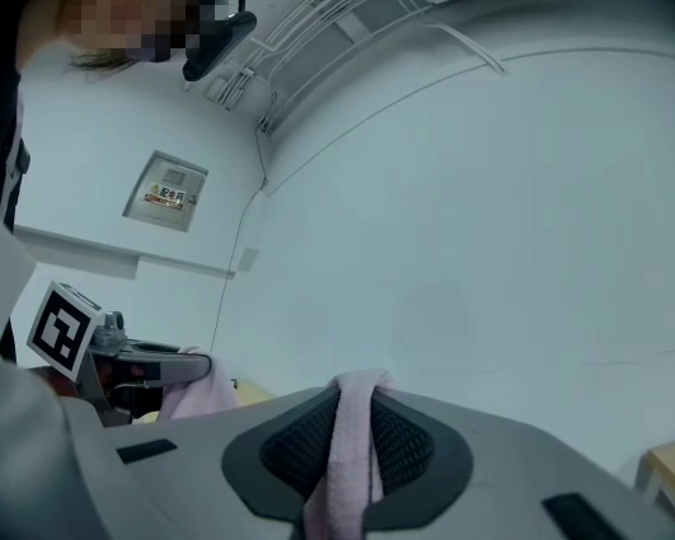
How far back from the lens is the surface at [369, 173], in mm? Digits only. 805
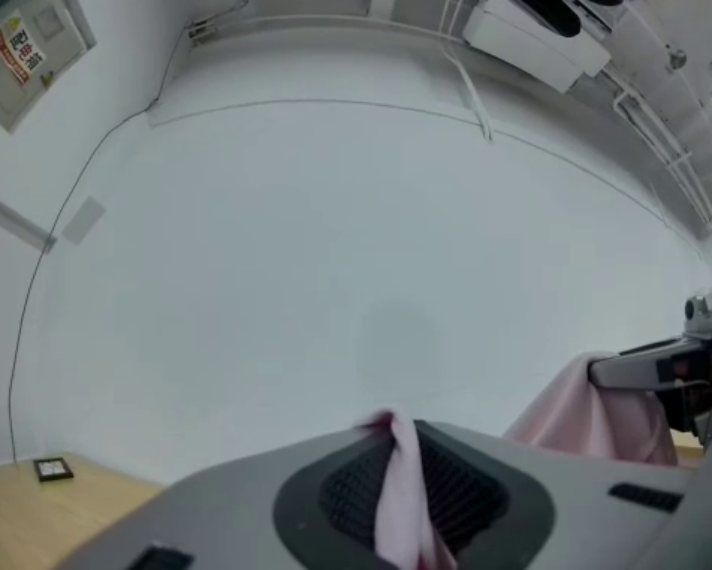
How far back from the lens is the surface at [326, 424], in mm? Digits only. 510
